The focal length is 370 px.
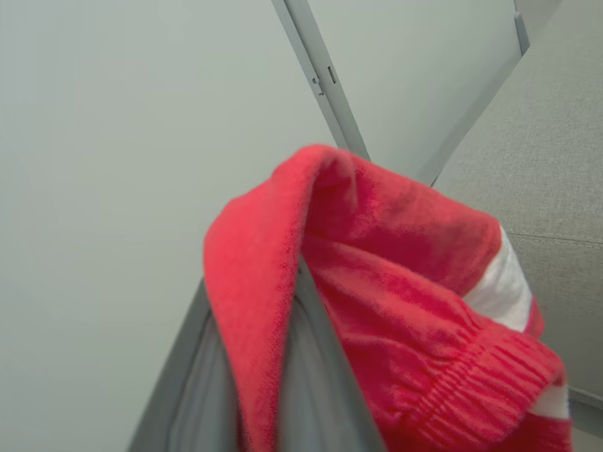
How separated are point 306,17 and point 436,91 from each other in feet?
1.558

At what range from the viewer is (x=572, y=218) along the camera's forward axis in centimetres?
42.2

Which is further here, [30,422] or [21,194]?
[30,422]

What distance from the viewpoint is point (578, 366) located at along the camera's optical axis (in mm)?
470

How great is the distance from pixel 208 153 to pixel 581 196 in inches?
18.15

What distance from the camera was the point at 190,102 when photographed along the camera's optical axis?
51.9 cm

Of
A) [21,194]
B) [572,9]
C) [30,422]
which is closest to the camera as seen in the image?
[21,194]

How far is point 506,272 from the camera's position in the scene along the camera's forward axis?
14.9cm

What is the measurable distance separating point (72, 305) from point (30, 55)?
307 millimetres

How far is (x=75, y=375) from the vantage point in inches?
17.96

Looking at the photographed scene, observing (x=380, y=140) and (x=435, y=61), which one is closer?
(x=380, y=140)

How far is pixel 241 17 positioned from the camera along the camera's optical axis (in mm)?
563

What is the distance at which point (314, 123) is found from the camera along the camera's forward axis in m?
0.712

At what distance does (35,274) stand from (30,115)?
188mm

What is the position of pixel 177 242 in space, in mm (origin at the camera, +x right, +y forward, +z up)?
(-183, 537, -25)

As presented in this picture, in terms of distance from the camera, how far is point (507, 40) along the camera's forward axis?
49.89 inches

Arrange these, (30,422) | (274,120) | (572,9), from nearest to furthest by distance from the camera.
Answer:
(30,422), (274,120), (572,9)

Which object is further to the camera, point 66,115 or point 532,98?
point 532,98

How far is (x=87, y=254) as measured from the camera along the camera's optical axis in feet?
1.459

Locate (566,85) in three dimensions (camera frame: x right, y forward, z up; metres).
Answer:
(0.385, 0.572, 0.206)

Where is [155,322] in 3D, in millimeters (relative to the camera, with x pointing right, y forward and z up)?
(-212, 528, -142)

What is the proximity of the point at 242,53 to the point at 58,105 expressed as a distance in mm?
301

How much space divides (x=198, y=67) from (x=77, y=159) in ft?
0.731
